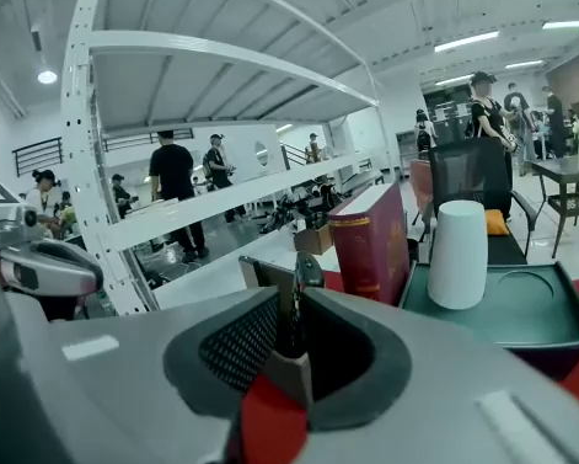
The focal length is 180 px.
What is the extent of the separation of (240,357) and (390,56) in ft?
15.546

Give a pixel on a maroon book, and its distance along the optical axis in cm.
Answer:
(376, 239), 18.2 cm

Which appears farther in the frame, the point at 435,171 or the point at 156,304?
the point at 435,171

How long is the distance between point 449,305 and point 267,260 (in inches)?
29.39

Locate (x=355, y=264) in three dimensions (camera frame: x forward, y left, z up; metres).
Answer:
(0.191, -0.069, -0.035)

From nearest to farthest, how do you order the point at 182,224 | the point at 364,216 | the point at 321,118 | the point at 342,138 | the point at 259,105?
1. the point at 364,216
2. the point at 182,224
3. the point at 259,105
4. the point at 321,118
5. the point at 342,138

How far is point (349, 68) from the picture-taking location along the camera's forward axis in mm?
1280

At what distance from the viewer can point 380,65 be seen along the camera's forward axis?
2.709 meters

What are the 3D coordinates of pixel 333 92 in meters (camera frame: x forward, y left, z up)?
(0.885, -0.264, 0.807)

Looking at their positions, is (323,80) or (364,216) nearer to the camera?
(364,216)

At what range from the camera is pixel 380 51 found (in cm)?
226.2

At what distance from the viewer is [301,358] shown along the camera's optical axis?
179 mm

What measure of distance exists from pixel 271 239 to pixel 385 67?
169.72 inches

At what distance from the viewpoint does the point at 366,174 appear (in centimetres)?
145.8

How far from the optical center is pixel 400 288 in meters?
0.251

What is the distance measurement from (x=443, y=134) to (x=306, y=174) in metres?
5.335

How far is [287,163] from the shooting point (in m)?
3.911

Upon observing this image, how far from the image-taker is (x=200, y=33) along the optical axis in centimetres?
56.9
